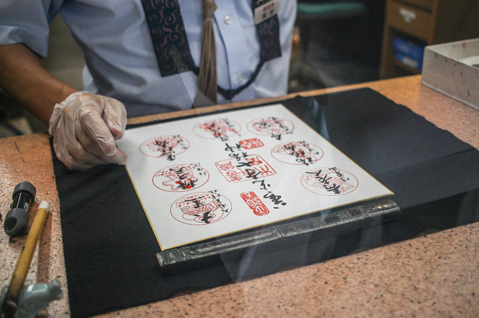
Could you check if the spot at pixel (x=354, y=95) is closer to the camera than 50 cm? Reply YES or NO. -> NO
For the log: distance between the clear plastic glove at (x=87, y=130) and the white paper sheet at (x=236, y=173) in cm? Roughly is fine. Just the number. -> 18
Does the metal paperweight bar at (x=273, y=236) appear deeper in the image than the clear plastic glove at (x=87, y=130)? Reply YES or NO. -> NO
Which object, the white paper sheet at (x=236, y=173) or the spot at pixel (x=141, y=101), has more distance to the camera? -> spot at pixel (x=141, y=101)
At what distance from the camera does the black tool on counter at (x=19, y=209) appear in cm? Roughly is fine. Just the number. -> 52
